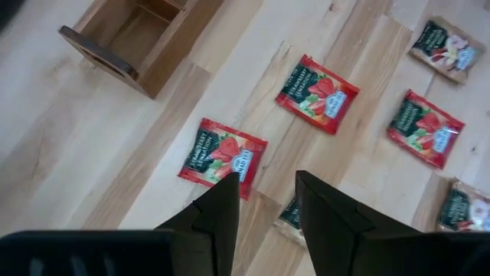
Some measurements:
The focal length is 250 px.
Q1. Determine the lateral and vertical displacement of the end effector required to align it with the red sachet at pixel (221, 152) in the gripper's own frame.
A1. Move the gripper 36 mm to the left and 43 mm down.

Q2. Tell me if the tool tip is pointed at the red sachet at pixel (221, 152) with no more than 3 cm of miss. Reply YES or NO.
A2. NO

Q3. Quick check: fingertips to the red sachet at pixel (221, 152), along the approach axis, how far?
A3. 139 mm along the approach axis.

